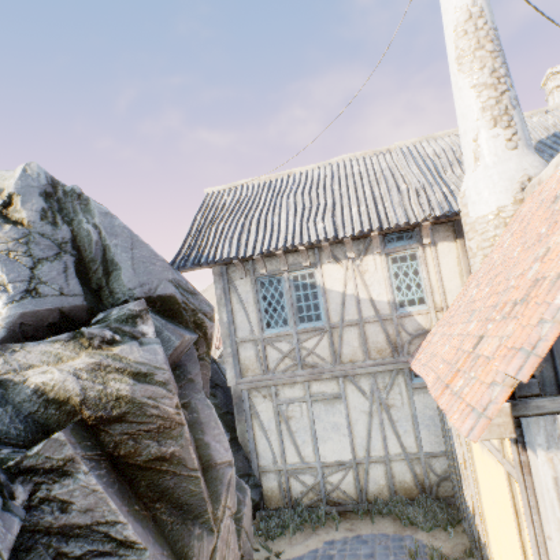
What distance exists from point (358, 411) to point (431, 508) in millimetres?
2278

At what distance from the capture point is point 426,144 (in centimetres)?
1224

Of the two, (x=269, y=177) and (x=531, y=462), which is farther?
(x=269, y=177)

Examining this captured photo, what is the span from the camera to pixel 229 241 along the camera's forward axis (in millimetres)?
10472

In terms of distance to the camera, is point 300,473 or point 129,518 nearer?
point 129,518

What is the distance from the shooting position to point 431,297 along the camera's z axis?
932 centimetres

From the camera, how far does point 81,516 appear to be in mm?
4448

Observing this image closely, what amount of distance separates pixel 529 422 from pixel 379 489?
7019 mm

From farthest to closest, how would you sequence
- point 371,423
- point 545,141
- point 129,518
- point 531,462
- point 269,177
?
1. point 269,177
2. point 545,141
3. point 371,423
4. point 129,518
5. point 531,462

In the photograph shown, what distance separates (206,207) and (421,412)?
8041mm

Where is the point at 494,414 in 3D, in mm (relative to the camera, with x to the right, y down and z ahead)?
(1400, 878, 2828)

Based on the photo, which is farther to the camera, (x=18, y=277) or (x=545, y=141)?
(x=545, y=141)

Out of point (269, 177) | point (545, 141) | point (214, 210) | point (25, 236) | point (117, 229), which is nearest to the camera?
point (25, 236)

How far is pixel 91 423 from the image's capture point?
5140 millimetres

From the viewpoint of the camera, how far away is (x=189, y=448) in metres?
5.55

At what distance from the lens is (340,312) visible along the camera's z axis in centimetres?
977

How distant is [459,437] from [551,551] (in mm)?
3535

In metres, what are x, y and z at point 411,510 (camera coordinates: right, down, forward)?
(2.56, 4.50, 8.42)

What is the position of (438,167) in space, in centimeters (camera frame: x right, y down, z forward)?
(387, -272, 1077)

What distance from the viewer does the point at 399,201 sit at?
387 inches

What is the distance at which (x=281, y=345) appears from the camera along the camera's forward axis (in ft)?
32.8

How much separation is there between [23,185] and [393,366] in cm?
760

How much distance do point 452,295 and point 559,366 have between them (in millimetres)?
6453
